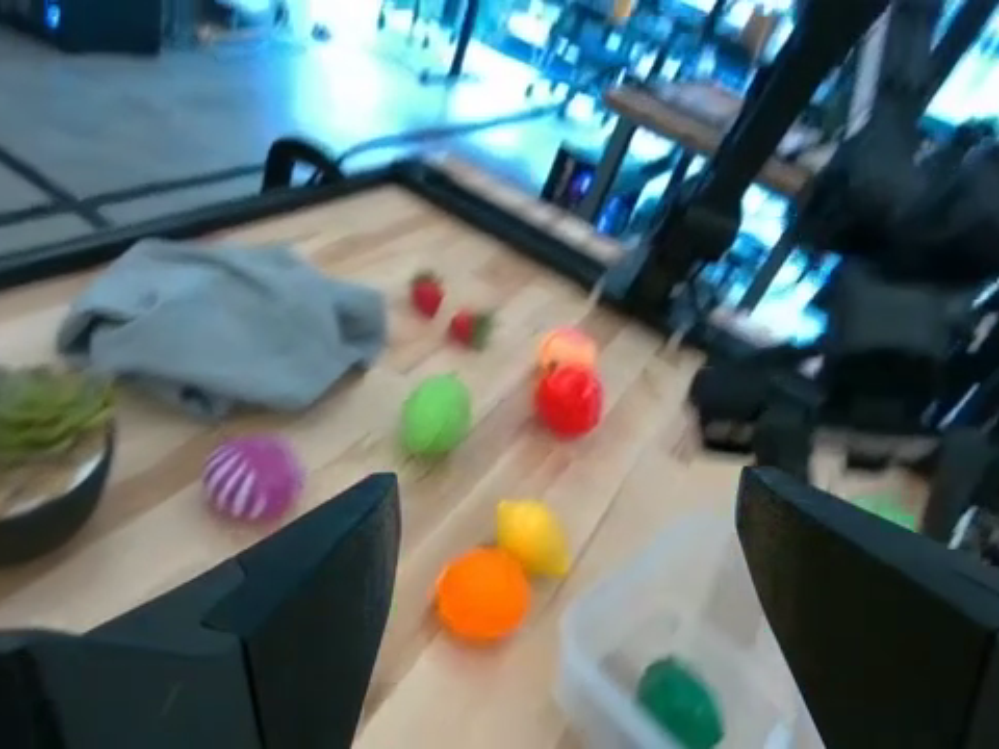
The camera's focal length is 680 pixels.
Rotate the picture so its left edge becomes the top. Is the green lime-like fruit at (x=436, y=417) now below or above the purple striped toy at (x=254, y=471)? Return JSON.
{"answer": "below"}

Viewed from the camera, which direction does the purple striped toy at (x=254, y=471) move if it trades places with the orange toy at (x=481, y=583): right or left? Return JSON.
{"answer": "right"}

